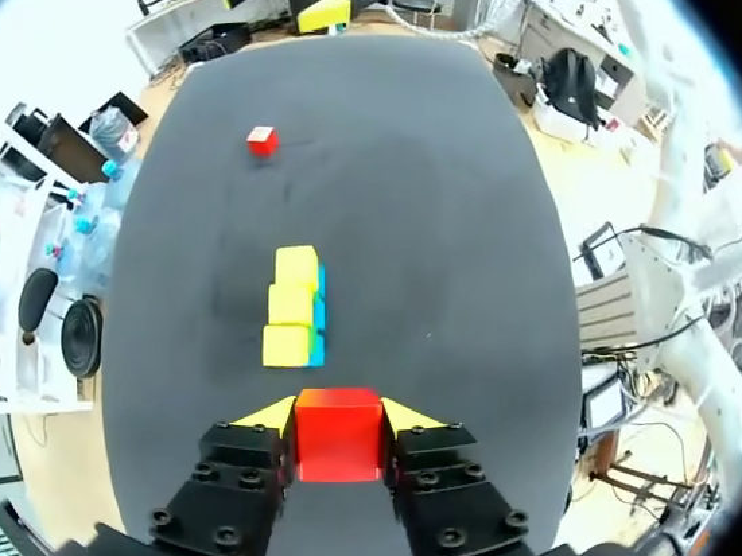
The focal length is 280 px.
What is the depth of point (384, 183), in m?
0.336
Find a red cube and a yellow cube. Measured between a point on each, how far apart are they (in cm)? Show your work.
Red cube: at (338, 422), depth ~ 8.8 cm
Yellow cube: at (284, 342), depth ~ 21.1 cm
Difference across the image ~ 4.1 cm
Depth difference = 21.1 - 8.8 = 12.3 cm
Straight-line distance = sqrt(difference across the image**2 + depth difference**2) = sqrt(4.1**2 + 12.3**2) = 13.0 cm
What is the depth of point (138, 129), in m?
1.406
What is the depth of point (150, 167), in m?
0.386
